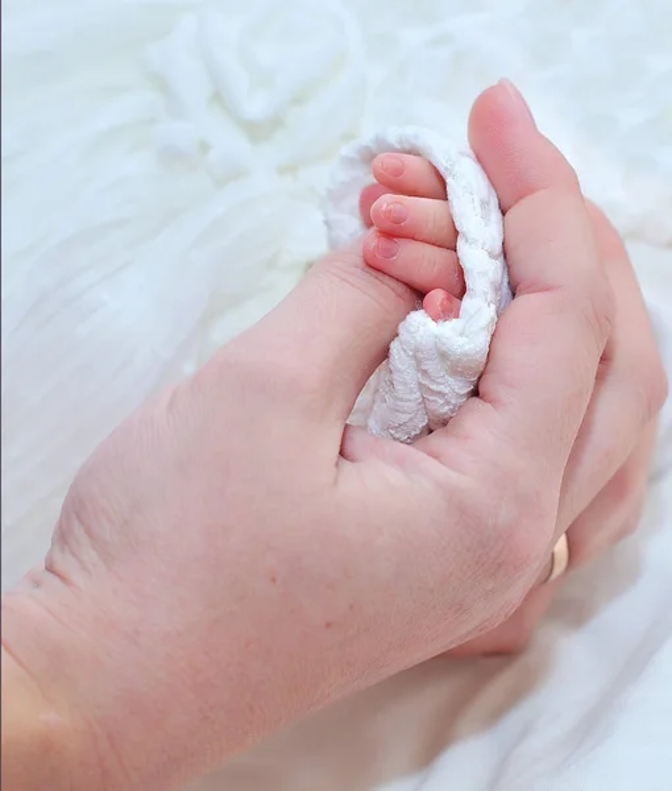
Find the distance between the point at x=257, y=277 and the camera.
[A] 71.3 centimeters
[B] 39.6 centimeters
B
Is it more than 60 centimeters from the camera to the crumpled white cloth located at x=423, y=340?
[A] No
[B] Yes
A
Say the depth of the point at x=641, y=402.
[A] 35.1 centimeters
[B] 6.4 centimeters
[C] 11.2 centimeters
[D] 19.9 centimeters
A
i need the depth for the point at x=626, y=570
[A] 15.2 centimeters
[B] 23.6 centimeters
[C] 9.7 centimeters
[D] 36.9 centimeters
D
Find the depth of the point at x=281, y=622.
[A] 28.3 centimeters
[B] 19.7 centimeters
A
